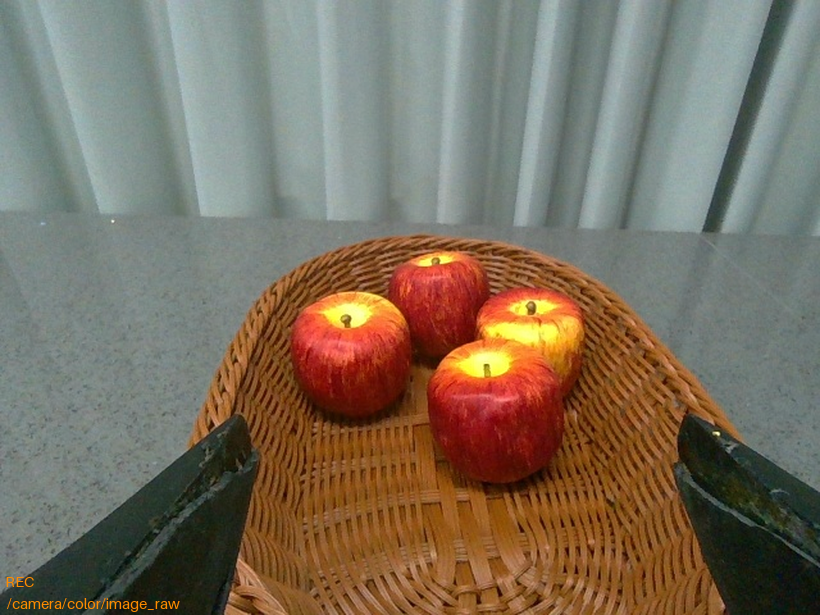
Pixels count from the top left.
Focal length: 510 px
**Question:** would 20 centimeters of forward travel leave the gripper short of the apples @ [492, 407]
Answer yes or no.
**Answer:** No.

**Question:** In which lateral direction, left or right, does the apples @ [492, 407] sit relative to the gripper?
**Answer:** right

